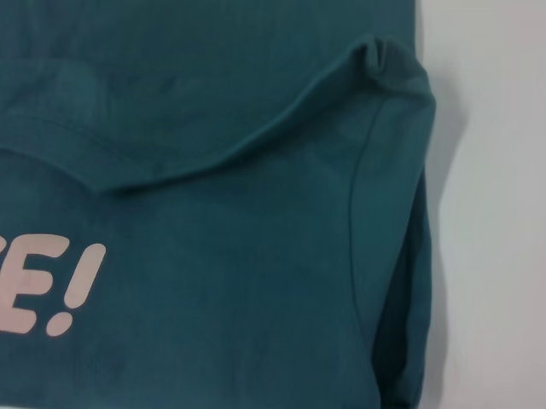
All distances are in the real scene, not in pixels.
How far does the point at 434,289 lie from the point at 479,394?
4.8cm

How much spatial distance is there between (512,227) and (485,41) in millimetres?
119

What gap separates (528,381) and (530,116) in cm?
13.7

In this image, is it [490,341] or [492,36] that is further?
[492,36]

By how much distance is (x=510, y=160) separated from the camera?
0.266 metres

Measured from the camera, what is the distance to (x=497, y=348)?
0.739 feet

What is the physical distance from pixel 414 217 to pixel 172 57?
184 millimetres

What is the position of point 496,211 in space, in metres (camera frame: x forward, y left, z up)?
(0.254, -0.106, -0.003)

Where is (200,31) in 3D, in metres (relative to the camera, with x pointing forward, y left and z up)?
(0.336, 0.050, 0.113)

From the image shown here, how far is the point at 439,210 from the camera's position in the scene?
260 mm

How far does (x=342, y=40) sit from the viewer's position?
1.034 ft

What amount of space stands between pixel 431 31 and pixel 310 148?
107 millimetres

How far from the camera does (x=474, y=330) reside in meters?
0.231

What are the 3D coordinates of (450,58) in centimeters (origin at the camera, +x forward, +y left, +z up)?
(30.1, -9.9, 8.5)

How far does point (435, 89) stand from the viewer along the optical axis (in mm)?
293

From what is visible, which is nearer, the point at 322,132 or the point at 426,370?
the point at 426,370

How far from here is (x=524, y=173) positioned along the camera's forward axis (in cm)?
26.1

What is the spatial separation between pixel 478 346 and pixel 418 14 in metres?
0.201

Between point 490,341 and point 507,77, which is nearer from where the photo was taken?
point 490,341

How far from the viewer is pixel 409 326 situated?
0.235 meters

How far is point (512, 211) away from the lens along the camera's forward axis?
0.830ft
